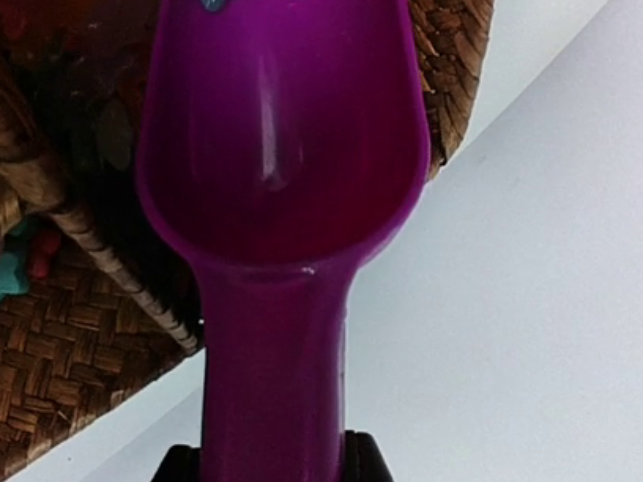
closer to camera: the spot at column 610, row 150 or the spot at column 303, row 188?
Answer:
the spot at column 303, row 188
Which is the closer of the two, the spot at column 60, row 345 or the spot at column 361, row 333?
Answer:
the spot at column 60, row 345
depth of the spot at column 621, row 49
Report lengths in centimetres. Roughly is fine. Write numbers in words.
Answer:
forty-five centimetres
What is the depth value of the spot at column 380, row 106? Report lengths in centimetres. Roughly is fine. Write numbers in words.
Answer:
eleven centimetres
